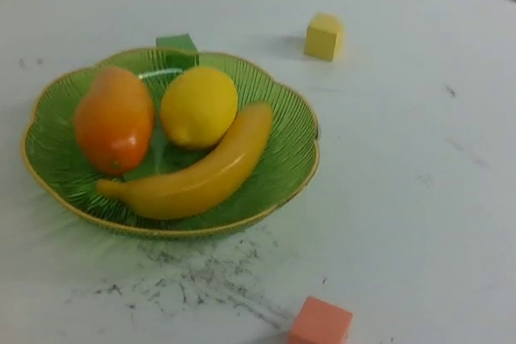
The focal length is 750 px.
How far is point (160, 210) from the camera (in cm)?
59.0
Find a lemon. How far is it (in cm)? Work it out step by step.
Pixel: (200, 100)
Endpoints: (179, 146), (218, 70)
Span in pixels = √((218 − 179)² + (146 − 70)²) = 85 px
Physical span ≈ 7.6 cm
Distance from the camera = focal length × physical span / span in pixels = 750 × 7.6 / 85 = 67.1 cm
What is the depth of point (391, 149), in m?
0.73
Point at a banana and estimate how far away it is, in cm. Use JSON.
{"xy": [170, 196], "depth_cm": 58.9}
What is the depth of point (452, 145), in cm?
74.3
